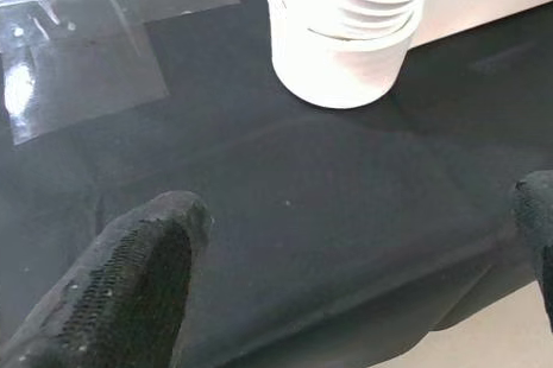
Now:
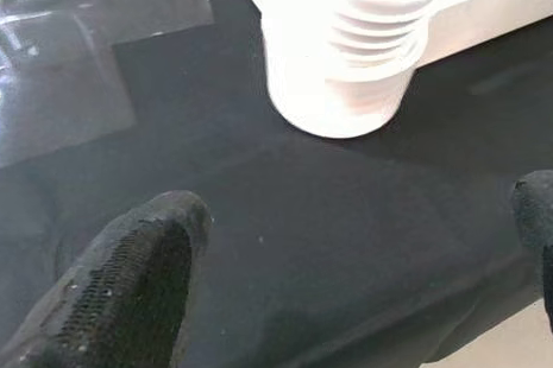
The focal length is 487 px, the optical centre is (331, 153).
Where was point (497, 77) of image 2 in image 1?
[506, 57]
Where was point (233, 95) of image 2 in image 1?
[258, 70]
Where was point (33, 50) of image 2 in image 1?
[71, 26]
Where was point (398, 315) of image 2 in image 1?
[412, 271]
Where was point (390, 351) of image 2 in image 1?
[404, 305]
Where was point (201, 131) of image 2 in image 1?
[229, 102]
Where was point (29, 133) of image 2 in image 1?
[69, 102]
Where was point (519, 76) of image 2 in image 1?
[527, 57]
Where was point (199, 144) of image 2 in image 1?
[227, 114]
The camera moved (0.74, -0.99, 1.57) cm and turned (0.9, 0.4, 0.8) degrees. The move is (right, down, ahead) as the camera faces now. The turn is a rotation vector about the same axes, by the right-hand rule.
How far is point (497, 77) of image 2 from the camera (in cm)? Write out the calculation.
Match in image 1: (506, 57)
Lens distortion: small
Corrected for the turn = (506, 57) rotated by (-0.9, -0.4, -0.8) degrees = (500, 63)
Disparity in y = 63 - 77 = -14 px
Pixels from centre = 63 - 153 = -90 px
Depth = (focal length * move down - pixels from centre * move ahead) / disparity = (487 * (-0.99) - (-90) * 1.57) / (-14) = (-482.13 - (-141.3)) / (-14) = -340.83 / (-14) = 24.3 cm
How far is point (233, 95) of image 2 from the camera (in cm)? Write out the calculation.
Match in image 1: (258, 70)
Lens distortion: small
Corrected for the turn = (258, 70) rotated by (-0.9, -0.4, -0.8) degrees = (254, 79)
Disparity in x = 254 - 233 = 21 px
Pixels from centre = 254 - 331 = -77 px
Depth = (focal length * move right - pixels from centre * move ahead) / disparity = (487 * 0.74 - (-77) * 1.57) / 21 = (360.38 - (-120.89)) / 21 = 481.27 / 21 = 22.9 cm
